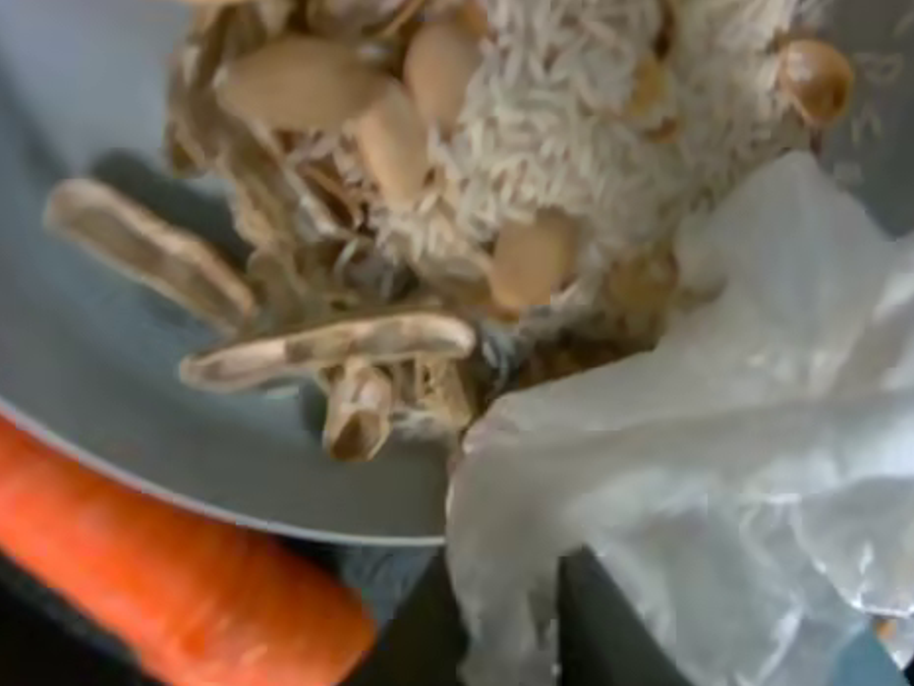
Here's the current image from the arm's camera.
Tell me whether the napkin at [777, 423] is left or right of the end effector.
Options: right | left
right
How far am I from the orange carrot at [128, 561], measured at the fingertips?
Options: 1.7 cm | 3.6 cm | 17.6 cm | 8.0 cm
8.0 cm
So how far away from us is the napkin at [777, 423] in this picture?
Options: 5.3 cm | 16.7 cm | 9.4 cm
9.4 cm
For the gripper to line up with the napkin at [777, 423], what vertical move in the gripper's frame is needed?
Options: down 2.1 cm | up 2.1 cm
up 2.1 cm
